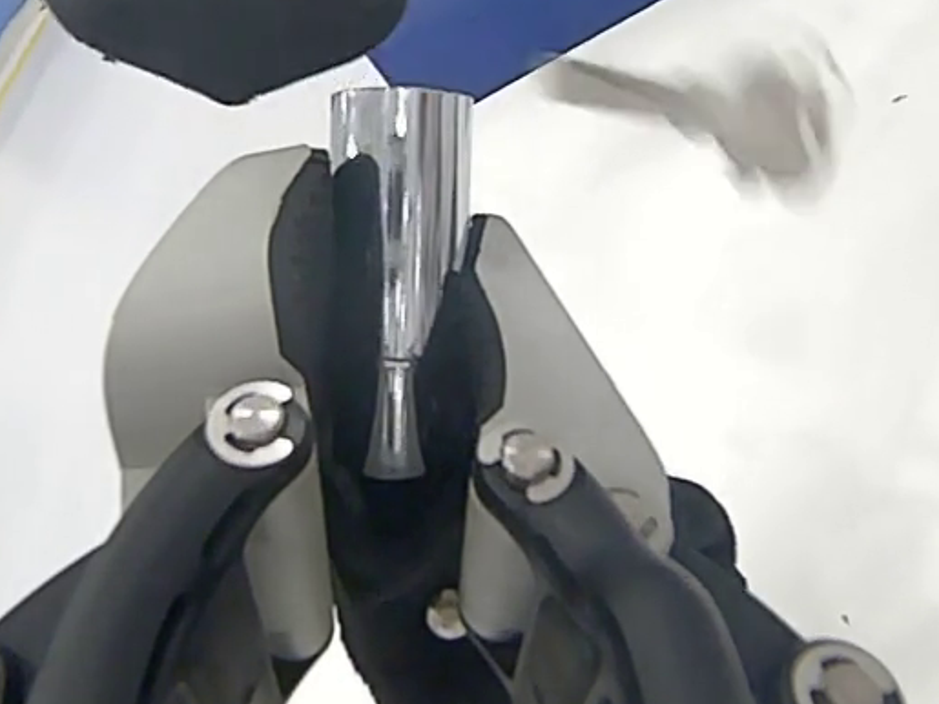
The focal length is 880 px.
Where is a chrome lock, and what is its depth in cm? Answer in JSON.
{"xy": [402, 170], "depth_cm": 10.8}
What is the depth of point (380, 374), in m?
0.111
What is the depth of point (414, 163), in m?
0.108
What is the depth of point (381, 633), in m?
0.109
